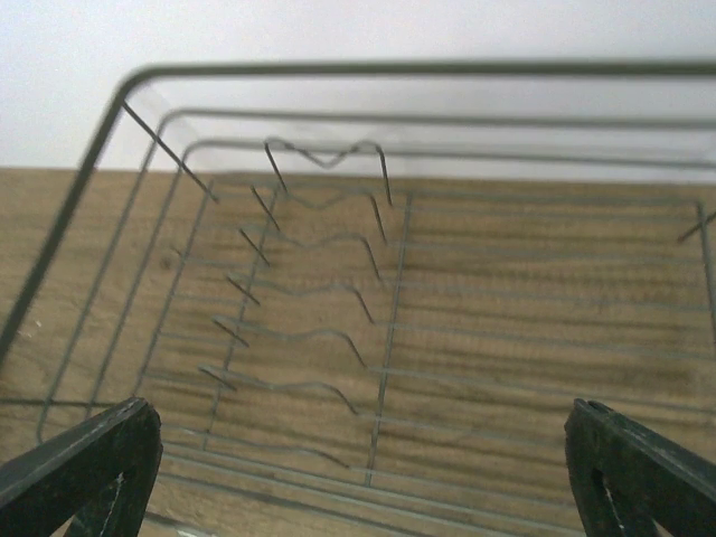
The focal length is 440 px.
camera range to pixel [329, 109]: 293 millimetres
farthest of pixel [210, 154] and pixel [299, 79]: pixel [210, 154]
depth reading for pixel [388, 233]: 342 millimetres
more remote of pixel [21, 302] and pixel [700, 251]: pixel [700, 251]
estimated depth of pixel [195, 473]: 296 millimetres
